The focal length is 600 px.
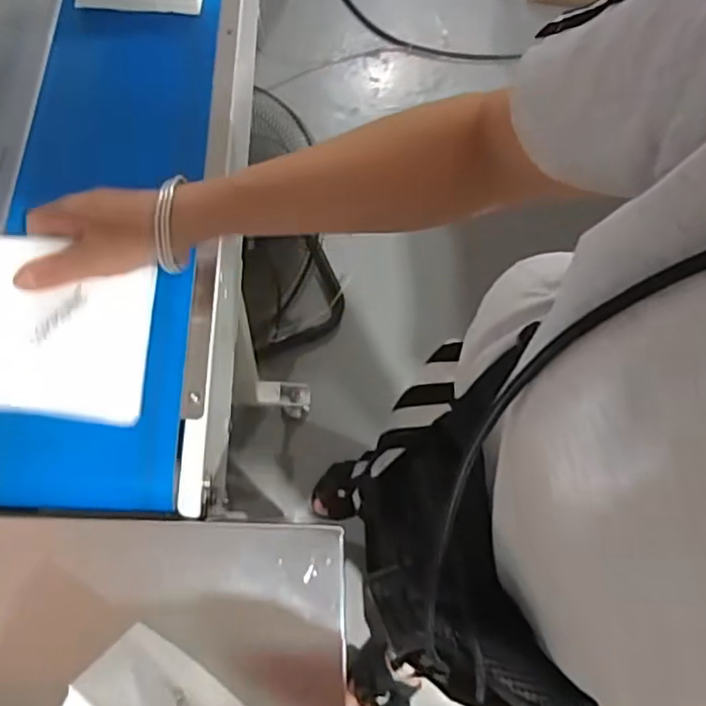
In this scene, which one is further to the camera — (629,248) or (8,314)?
(8,314)

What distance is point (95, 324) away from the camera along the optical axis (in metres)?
0.408

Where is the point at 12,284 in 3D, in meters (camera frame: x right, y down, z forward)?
(-0.239, -0.049, 0.395)

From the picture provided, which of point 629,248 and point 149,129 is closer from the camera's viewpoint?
point 629,248

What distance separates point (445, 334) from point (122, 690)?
1.178 meters

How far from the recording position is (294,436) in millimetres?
1312

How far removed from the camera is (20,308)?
399 millimetres

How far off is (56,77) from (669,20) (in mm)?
511

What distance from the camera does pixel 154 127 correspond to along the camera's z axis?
0.569 metres

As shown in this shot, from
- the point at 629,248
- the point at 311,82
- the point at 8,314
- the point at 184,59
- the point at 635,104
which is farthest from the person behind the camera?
the point at 311,82

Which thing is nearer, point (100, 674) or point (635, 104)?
point (635, 104)

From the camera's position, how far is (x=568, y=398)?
24.4 cm

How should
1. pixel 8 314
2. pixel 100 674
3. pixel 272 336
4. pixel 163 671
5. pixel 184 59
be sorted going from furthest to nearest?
1. pixel 272 336
2. pixel 184 59
3. pixel 8 314
4. pixel 163 671
5. pixel 100 674

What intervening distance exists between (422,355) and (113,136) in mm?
973

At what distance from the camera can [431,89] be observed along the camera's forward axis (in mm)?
1578

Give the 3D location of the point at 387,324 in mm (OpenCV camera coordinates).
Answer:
(69, -78, 1402)

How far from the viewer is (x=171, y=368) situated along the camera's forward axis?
0.427 meters

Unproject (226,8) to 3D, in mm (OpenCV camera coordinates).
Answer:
(-123, -334, 532)

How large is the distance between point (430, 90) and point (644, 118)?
4.890ft

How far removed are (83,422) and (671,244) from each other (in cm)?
37.5

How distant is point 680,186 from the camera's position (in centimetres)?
19.0

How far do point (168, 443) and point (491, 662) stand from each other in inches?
9.42

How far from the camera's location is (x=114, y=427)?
42.4 cm
